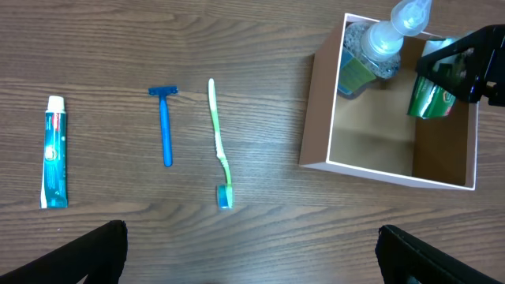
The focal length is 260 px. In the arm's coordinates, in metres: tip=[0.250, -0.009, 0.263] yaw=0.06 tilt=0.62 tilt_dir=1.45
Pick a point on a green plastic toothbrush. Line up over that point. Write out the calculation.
Green plastic toothbrush: pixel (225, 189)
Spot straight below the gripper: (227, 195)
Gap right in the image: about -0.003 m
Gap up in the image: about 0.007 m
Image right, in the arm's axes = (cos(yaw), sin(yaw)) = (cos(0.06), sin(0.06)) = (0.998, 0.060)
Image up, in the arm's axes = (-sin(yaw), cos(yaw)) = (-0.060, 0.998)
Move = gap right * image right + gap up * image up = -0.003 * (0.998, 0.060) + 0.007 * (-0.060, 0.998) = (-0.003, 0.007) m
New position = tip + move = (0.250, -0.009) + (-0.003, 0.007) = (0.247, -0.002) m
Distance to move = sqrt((-0.003)^2 + 0.007^2) = 0.008 m
Lined up already (within 0.02 m)? 0.008 < 0.02, so yes
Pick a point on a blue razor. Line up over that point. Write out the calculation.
Blue razor: pixel (162, 91)
Spot straight below the gripper: (227, 195)
Gap right in the image: about -0.096 m
Gap up in the image: about 0.145 m
Image right, in the arm's axes = (cos(yaw), sin(yaw)) = (cos(0.06), sin(0.06)) = (0.998, 0.060)
Image up, in the arm's axes = (-sin(yaw), cos(yaw)) = (-0.060, 0.998)
Move = gap right * image right + gap up * image up = -0.096 * (0.998, 0.060) + 0.145 * (-0.060, 0.998) = (-0.105, 0.139) m
New position = tip + move = (0.250, -0.009) + (-0.105, 0.139) = (0.145, 0.130) m
Distance to move = sqrt((-0.105)^2 + 0.139^2) = 0.174 m
Lined up already (within 0.02 m)? 0.174 >= 0.02, so no
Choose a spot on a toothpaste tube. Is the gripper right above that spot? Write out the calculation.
Toothpaste tube: pixel (53, 192)
Spot straight below the gripper: (227, 195)
Gap right in the image: about -0.224 m
Gap up in the image: about 0.002 m
Image right, in the arm's axes = (cos(yaw), sin(yaw)) = (cos(0.06), sin(0.06)) = (0.998, 0.060)
Image up, in the arm's axes = (-sin(yaw), cos(yaw)) = (-0.060, 0.998)
Move = gap right * image right + gap up * image up = -0.224 * (0.998, 0.060) + 0.002 * (-0.060, 0.998) = (-0.224, -0.011) m
New position = tip + move = (0.250, -0.009) + (-0.224, -0.011) = (0.026, -0.020) m
Distance to move = sqrt((-0.224)^2 + (-0.011)^2) = 0.224 m
Lined up (within 0.02 m)? 0.224 >= 0.02, so no
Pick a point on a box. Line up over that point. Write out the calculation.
Box: pixel (368, 142)
Spot straight below the gripper: (227, 195)
Gap right in the image: about 0.220 m
Gap up in the image: about 0.082 m
Image right, in the arm's axes = (cos(yaw), sin(yaw)) = (cos(0.06), sin(0.06)) = (0.998, 0.060)
Image up, in the arm's axes = (-sin(yaw), cos(yaw)) = (-0.060, 0.998)
Move = gap right * image right + gap up * image up = 0.220 * (0.998, 0.060) + 0.082 * (-0.060, 0.998) = (0.215, 0.095) m
New position = tip + move = (0.250, -0.009) + (0.215, 0.095) = (0.465, 0.086) m
Distance to move = sqrt(0.215^2 + 0.095^2) = 0.235 m
Lined up already (within 0.02 m)? 0.235 >= 0.02, so no
